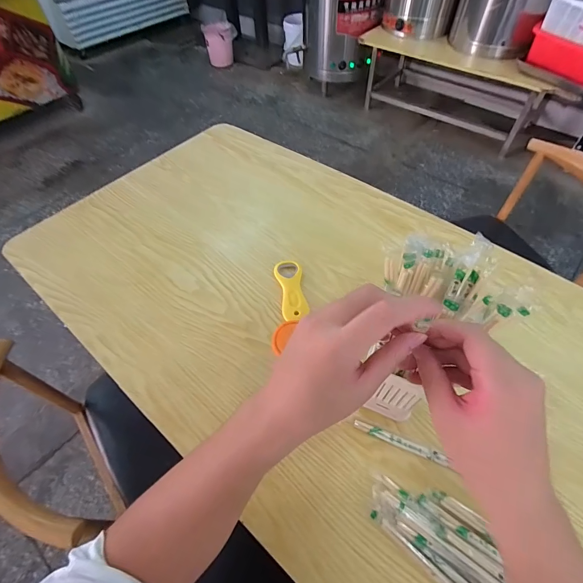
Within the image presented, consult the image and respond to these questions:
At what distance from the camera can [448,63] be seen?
1.858 metres

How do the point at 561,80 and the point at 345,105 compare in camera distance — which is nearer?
the point at 561,80

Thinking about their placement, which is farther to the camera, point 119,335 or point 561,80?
point 561,80

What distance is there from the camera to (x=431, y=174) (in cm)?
182.3

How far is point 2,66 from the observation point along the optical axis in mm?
1719

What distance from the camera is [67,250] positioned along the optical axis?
2.049 ft

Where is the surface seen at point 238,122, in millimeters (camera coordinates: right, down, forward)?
(-327, -1049, 2096)

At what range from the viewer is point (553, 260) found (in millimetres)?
1481

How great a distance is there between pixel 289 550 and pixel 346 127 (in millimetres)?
2144

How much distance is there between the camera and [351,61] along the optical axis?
2044 millimetres

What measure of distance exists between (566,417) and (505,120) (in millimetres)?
1992

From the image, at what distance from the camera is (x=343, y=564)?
0.367 meters

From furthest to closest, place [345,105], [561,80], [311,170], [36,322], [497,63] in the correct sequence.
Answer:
1. [345,105]
2. [497,63]
3. [561,80]
4. [36,322]
5. [311,170]

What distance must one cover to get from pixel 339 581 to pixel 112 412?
2.142 ft

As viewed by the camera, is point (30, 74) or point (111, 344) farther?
point (30, 74)

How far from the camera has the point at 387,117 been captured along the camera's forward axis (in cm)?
212.9

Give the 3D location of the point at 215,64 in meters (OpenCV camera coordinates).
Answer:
(-0.541, -1.616, 2.405)

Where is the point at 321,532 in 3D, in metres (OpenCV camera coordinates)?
(0.034, 0.273, 0.383)

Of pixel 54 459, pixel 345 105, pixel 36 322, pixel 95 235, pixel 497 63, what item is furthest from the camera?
pixel 345 105

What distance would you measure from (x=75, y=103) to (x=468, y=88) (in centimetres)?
241.1

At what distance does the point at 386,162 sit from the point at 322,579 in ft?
6.163

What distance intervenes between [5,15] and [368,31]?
1856 millimetres

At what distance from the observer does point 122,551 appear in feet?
0.944
